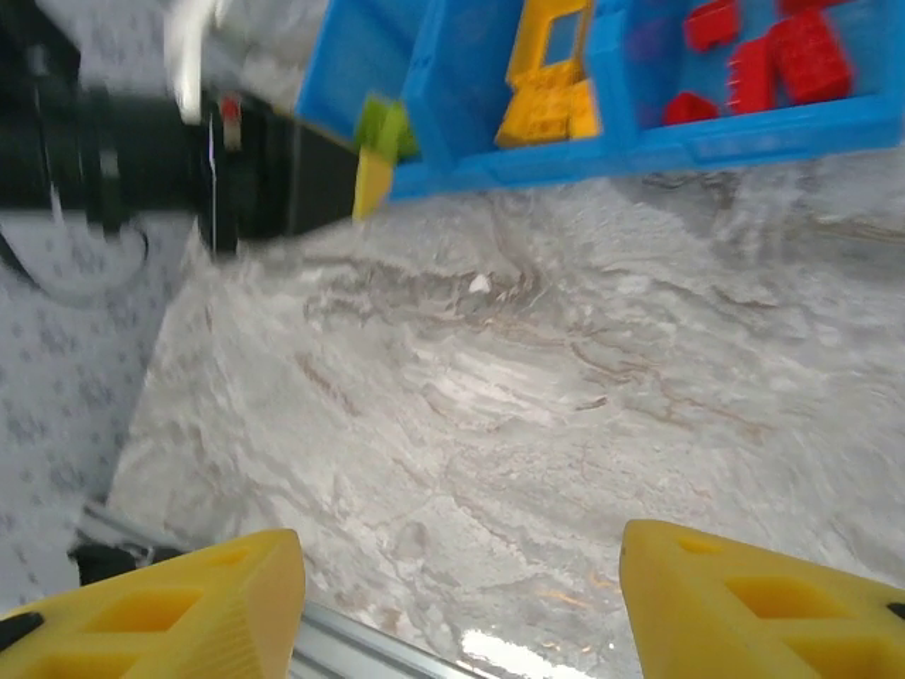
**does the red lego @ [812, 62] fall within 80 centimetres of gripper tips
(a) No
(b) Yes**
(b) Yes

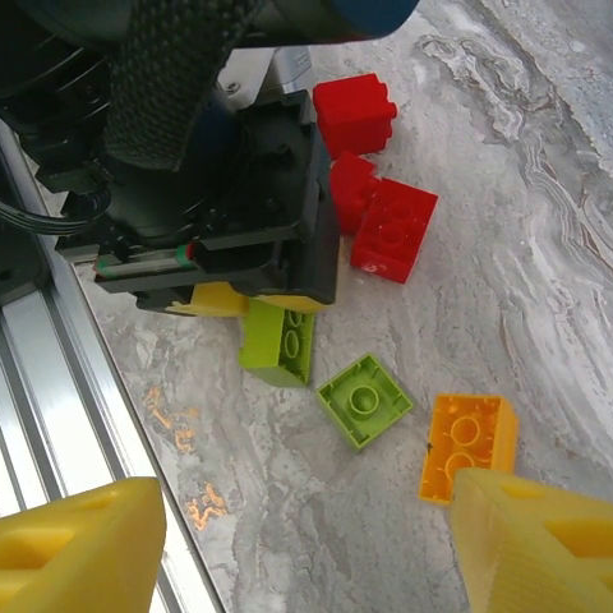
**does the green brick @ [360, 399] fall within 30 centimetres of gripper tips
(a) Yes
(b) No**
(a) Yes

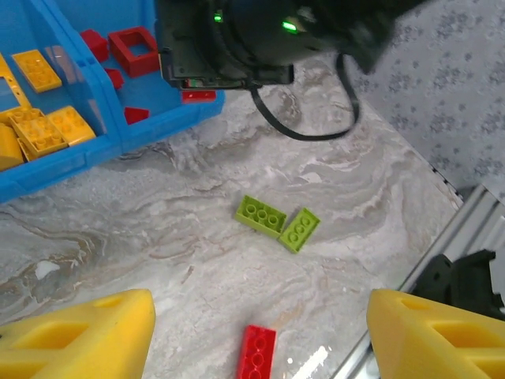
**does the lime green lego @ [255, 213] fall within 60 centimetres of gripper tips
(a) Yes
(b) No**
(a) Yes

